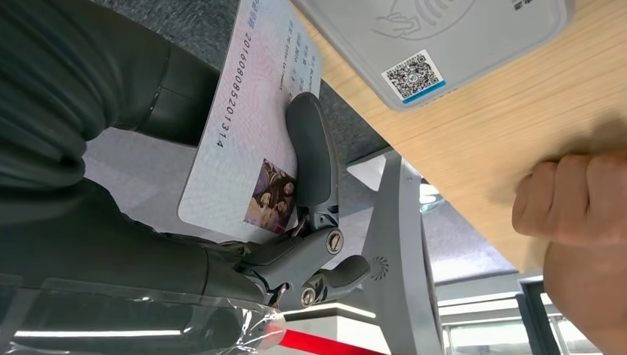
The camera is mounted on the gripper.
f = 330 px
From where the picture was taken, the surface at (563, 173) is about 0.23m away.
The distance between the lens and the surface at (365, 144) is 1.46m.
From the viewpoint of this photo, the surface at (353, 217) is 2.01m away.
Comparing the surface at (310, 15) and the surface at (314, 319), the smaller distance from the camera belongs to the surface at (310, 15).
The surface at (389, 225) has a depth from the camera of 1.32m.
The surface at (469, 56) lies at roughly 0.15m from the camera.
